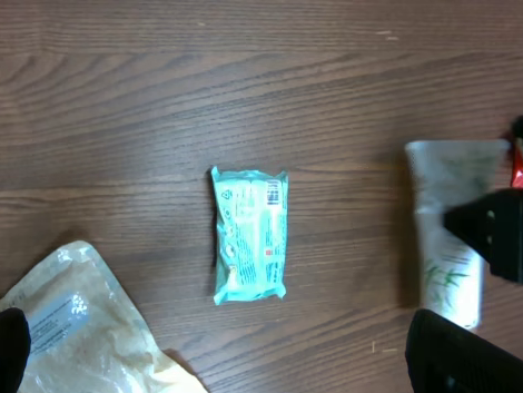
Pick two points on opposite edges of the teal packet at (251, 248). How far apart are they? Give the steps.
Real size: about 12.6 cm
Edge pixels: (249, 171), (253, 300)
Apparent size = sqrt((253 - 249)^2 + (300 - 171)^2) = 129 px
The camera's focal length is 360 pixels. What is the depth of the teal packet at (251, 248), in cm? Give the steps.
Depth = focal length * real size / apparent size = 360 * 12.6 / 129 = 35.2 cm
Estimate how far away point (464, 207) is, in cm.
32.2
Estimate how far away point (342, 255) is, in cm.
39.8
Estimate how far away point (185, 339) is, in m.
0.36
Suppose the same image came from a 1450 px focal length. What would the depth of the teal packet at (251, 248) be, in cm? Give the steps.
Depth = focal length * real size / apparent size = 1450 * 12.6 / 129 = 141.6 cm
